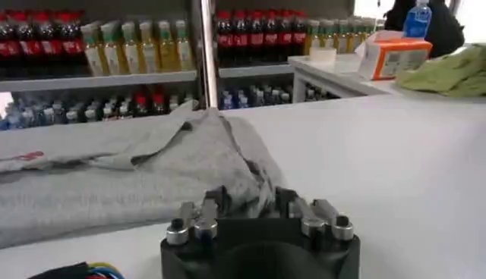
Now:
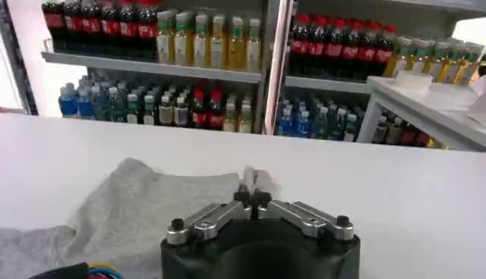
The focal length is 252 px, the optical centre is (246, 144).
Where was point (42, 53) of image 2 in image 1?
out of view
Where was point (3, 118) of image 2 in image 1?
out of view
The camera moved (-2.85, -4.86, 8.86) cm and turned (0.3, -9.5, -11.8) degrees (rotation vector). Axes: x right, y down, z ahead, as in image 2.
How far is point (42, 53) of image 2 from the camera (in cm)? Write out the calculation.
In image 1: out of view, so can't triangulate
Depth by eye: about 100.2 cm
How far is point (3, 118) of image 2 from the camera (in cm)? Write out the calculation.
In image 1: out of view, so can't triangulate
Depth by eye: about 30.9 cm
